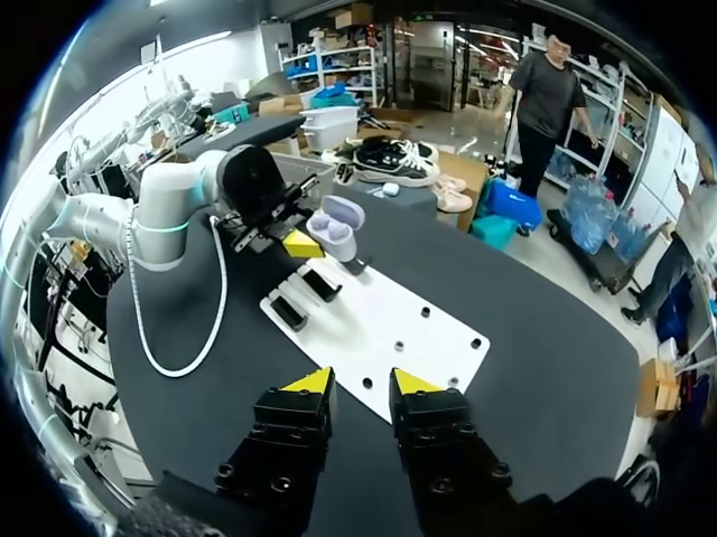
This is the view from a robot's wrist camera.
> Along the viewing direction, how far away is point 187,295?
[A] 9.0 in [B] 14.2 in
B
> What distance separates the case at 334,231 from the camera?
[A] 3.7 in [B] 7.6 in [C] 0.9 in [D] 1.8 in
B
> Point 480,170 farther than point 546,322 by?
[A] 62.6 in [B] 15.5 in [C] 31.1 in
C
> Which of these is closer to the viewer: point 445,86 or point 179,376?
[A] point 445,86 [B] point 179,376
B
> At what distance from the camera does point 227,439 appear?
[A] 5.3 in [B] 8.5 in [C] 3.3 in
B
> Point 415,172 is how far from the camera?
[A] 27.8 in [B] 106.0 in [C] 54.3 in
A
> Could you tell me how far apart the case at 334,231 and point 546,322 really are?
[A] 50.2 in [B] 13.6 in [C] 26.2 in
B
